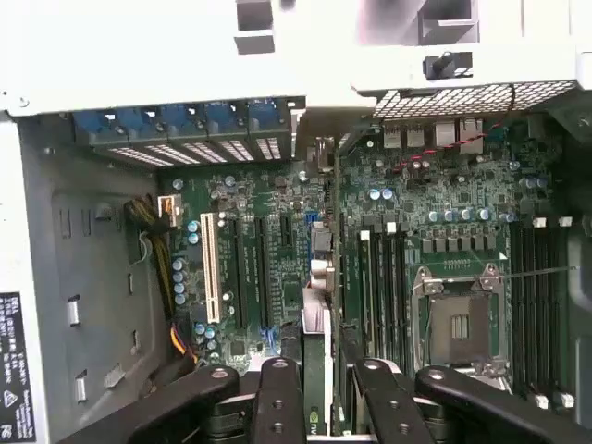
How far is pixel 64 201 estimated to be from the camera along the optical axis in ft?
0.569

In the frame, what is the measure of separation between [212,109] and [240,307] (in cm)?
17.3

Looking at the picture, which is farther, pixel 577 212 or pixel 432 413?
pixel 577 212

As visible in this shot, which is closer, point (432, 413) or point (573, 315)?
point (432, 413)

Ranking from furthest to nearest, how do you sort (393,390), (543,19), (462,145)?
1. (543,19)
2. (462,145)
3. (393,390)

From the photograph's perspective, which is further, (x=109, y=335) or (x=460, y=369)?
(x=460, y=369)

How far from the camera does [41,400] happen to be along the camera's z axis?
15.3 centimetres

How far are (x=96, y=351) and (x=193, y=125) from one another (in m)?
0.131

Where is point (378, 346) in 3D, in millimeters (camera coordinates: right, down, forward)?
(68, 97, 295)

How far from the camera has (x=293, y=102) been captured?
0.179 metres

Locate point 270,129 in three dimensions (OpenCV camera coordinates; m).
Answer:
(-0.012, -0.049, 0.183)

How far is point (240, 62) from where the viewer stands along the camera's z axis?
0.459 feet

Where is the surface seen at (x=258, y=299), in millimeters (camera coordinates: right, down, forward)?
(-29, 59, 294)

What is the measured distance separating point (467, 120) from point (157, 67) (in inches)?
8.45

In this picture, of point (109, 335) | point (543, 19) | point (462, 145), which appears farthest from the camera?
point (543, 19)

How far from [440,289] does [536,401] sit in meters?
0.115

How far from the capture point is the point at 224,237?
292 mm

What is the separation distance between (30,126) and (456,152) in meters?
0.279

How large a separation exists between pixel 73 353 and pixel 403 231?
8.79 inches

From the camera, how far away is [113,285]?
0.217 metres

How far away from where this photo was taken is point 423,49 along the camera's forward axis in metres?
0.142

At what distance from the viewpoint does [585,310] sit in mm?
285

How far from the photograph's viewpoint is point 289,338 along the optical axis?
0.440 feet
